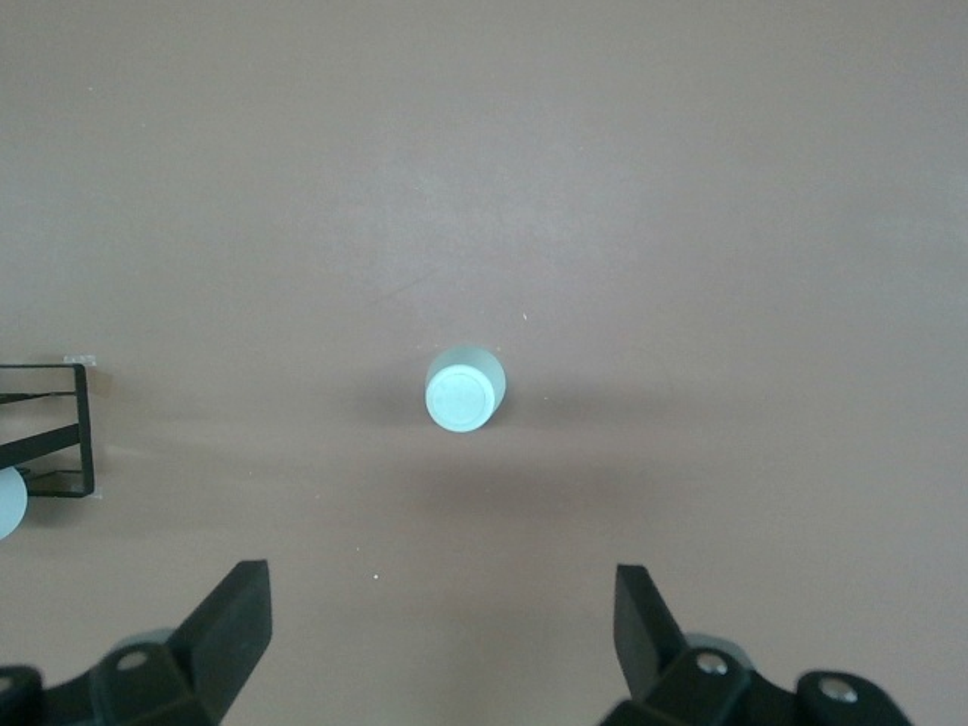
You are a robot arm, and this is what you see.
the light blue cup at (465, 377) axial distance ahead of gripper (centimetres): 31.3
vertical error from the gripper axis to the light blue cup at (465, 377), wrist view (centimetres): up 1.4
